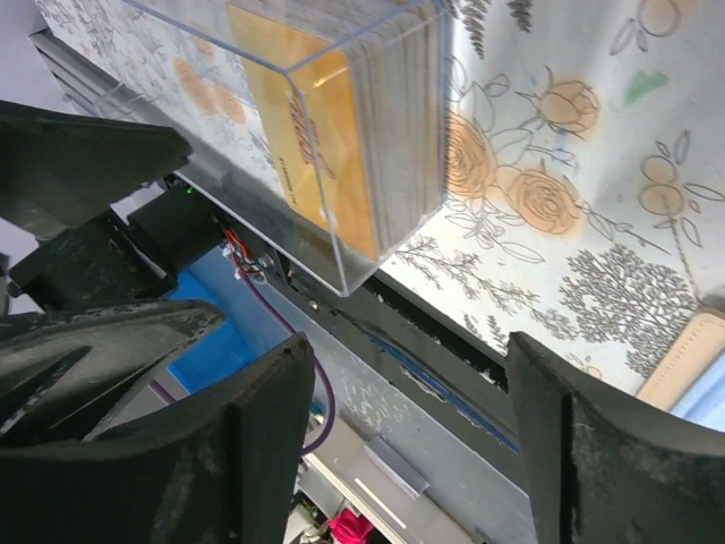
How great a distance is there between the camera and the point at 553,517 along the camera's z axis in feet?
0.318

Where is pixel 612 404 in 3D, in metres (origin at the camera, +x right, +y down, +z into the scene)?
(0.045, 0.024, 0.084)

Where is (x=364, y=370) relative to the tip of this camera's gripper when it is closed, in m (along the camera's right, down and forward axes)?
(-0.012, 0.071, 0.309)

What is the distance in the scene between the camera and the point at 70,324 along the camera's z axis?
134 millimetres

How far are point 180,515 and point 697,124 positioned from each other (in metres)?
0.139

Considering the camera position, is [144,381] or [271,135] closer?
[144,381]

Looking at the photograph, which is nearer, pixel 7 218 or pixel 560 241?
pixel 560 241

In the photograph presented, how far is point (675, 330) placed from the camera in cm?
16.3

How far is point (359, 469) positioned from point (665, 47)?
2.007 feet

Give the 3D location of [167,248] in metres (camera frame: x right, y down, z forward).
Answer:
(-0.158, -0.019, 0.417)

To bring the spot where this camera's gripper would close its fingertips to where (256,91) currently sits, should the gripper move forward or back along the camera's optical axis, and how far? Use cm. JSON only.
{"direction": "forward", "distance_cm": 3.1}

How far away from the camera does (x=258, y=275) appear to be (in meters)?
0.509

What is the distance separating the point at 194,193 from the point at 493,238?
0.305 meters

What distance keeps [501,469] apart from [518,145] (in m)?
0.286

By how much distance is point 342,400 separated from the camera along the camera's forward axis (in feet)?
2.008

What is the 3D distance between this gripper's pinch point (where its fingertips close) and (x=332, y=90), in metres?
0.074

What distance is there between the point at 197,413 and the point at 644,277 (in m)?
0.146

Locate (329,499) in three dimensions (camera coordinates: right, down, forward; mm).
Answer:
(-66, 461, 996)

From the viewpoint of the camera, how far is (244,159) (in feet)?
1.154

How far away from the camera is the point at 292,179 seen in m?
0.203

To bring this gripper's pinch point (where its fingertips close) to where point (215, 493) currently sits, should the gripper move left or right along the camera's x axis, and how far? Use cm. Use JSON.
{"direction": "left", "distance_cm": 3.8}

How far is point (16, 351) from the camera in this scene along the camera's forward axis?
0.132 meters

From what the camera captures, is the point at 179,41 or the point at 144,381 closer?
the point at 144,381

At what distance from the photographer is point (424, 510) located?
60.6cm

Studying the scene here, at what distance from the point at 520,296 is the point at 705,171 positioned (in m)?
0.104

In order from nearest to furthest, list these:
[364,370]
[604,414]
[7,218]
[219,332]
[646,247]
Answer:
[604,414], [646,247], [7,218], [364,370], [219,332]

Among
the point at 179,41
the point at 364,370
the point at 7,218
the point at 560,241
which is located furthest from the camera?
the point at 364,370
